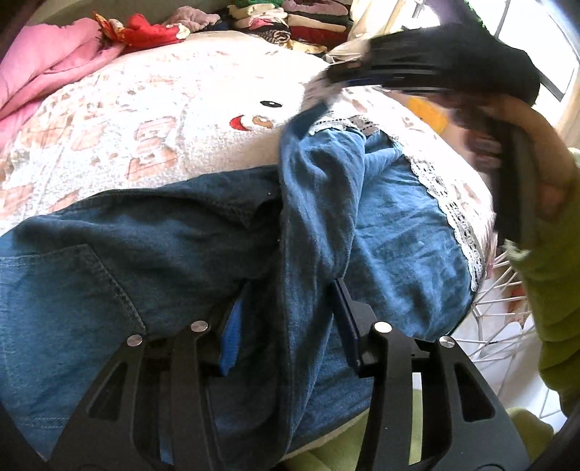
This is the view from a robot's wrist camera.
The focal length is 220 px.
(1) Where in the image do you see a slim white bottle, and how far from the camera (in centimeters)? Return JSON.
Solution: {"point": null, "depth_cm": null}
(2) Determine whether pixel x=170, y=272 is positioned farther from the camera than pixel x=386, y=401. Return JSON.
Solution: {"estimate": true}
(3) Find the blue denim pants. Give the pixel, then the depth in centimeters. Return JSON.
Solution: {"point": [174, 254], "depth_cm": 9.8}
(4) From the camera's point of view, which is nearer: pixel x=340, y=391 or pixel x=239, y=130? Return JSON.
Solution: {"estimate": "pixel x=340, y=391"}
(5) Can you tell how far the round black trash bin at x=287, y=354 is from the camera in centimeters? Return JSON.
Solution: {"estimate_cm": null}
